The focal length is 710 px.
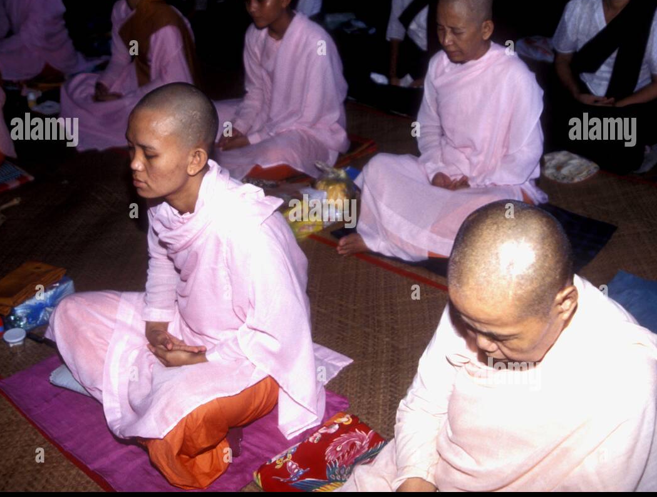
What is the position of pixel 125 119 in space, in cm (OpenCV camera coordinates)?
(-162, -103, 559)

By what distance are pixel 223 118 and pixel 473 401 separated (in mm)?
3786

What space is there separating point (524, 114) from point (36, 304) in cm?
282

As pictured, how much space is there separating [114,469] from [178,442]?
0.47m

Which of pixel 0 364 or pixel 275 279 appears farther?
pixel 0 364

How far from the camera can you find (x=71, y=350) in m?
3.02

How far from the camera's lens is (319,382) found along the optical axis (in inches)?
121

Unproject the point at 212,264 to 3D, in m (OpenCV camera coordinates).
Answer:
(-0.45, 0.06, 2.72)

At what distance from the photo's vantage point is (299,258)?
2.91 meters

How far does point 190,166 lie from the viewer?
2.64m

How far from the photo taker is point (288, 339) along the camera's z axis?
8.91ft

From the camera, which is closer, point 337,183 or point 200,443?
point 200,443

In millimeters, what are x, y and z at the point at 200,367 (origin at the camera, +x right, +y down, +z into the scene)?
(-492, 458, 2718)

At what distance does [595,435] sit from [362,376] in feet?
5.38

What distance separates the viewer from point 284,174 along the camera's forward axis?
4.87 meters

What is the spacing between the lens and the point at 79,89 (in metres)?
5.83

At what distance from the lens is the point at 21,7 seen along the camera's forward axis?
22.4 ft

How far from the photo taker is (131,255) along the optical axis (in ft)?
14.2

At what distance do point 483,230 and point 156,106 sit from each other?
1.41 metres

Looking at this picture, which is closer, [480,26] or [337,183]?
[480,26]

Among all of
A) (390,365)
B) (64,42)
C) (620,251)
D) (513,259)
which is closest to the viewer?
(513,259)

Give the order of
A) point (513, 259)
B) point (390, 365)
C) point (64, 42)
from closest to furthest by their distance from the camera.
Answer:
point (513, 259), point (390, 365), point (64, 42)

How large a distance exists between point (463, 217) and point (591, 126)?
1.86 m
